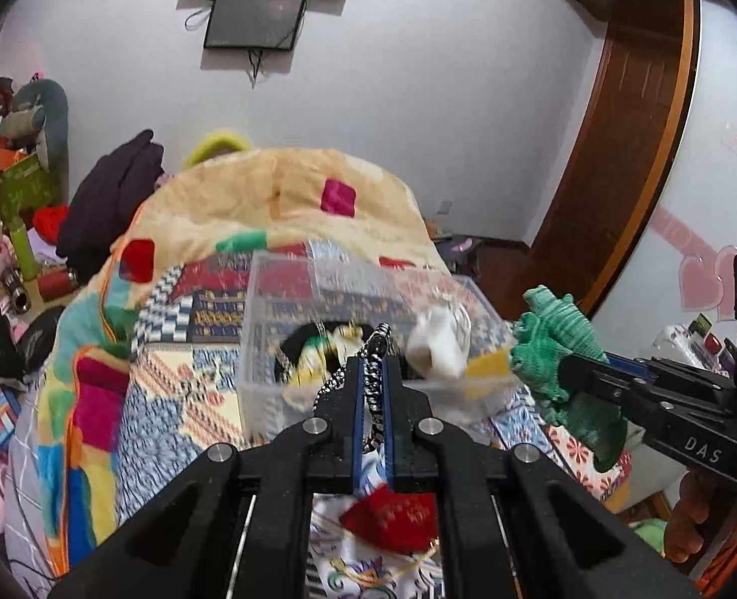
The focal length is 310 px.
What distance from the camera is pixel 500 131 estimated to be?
153.5 cm

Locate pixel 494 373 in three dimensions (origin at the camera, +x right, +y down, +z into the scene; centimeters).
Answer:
(11.4, 6.8, 25.9)

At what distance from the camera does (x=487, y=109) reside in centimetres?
142.4

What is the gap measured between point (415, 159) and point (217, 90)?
108.3 cm

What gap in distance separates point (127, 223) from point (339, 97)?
111.9 cm

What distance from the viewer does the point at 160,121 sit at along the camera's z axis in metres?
1.007

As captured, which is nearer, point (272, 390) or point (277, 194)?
point (272, 390)

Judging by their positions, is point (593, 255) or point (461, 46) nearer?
point (461, 46)

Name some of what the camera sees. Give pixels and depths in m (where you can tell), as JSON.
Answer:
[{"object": "patterned bedspread", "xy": [173, 391], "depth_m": 0.223}, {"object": "door", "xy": [621, 139], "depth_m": 1.238}, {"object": "black-and-white braided hair tie", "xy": [374, 365]}, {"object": "floral scrunchie", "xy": [324, 355], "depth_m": 0.245}, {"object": "clear plastic bin", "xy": [324, 290]}, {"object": "beige blanket", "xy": [284, 194], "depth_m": 0.632}]

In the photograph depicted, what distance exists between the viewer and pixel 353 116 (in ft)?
4.274

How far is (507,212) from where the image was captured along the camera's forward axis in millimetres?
1974

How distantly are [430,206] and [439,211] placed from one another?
8.0 centimetres

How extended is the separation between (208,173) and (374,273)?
0.542 metres

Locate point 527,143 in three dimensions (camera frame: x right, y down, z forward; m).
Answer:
(1.031, -1.007, 1.627)

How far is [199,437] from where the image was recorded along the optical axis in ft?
0.657

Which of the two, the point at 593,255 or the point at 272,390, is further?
the point at 593,255

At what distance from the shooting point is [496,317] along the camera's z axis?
1.033ft

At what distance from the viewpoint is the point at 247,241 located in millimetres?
501
